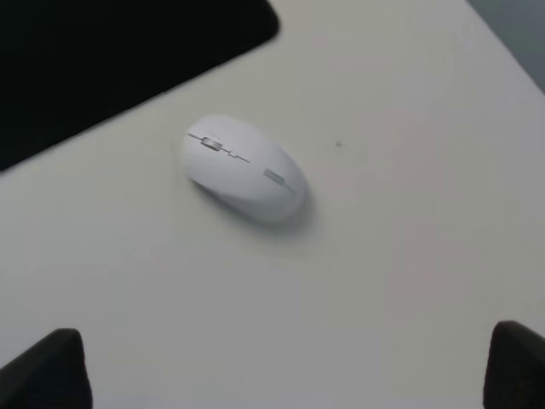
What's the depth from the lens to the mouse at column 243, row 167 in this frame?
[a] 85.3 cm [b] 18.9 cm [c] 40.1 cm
[c]

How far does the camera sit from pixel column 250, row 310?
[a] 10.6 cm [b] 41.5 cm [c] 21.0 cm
[b]

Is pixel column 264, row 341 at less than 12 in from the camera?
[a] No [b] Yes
[a]

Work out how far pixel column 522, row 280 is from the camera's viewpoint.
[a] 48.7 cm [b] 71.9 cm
[a]

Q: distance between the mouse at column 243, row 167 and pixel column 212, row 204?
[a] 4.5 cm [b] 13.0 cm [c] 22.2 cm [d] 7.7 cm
[a]

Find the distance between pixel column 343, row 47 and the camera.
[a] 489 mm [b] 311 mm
[a]

